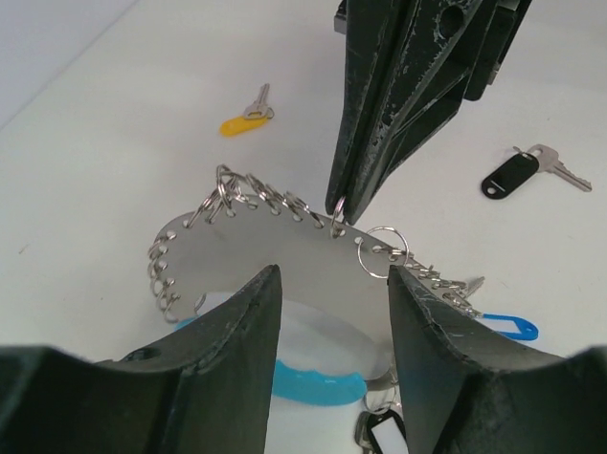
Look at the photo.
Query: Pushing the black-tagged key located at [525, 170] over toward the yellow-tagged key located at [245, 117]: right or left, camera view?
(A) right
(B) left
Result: B
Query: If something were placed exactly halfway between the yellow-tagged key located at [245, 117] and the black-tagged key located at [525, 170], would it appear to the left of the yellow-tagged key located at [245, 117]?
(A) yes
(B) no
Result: B
